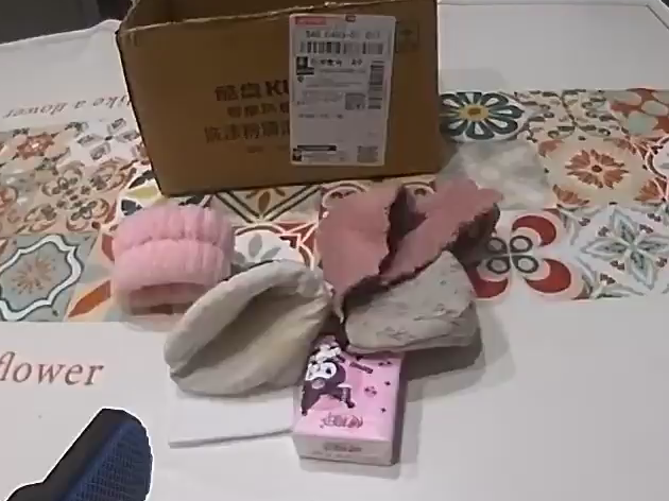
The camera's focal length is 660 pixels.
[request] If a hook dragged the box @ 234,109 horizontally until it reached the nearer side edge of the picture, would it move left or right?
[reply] left
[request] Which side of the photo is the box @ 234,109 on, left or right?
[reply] left
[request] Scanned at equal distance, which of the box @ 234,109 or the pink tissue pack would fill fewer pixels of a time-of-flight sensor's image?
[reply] the pink tissue pack
